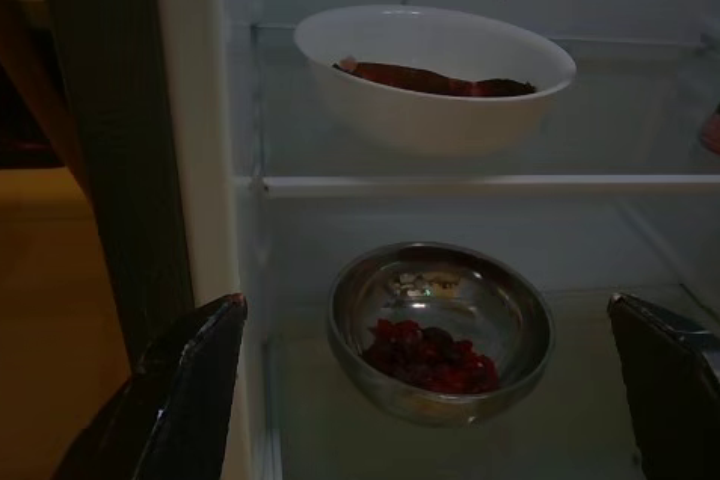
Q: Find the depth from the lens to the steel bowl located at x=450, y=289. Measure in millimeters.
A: Approximately 508 millimeters.
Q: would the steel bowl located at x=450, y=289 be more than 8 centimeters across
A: Yes.
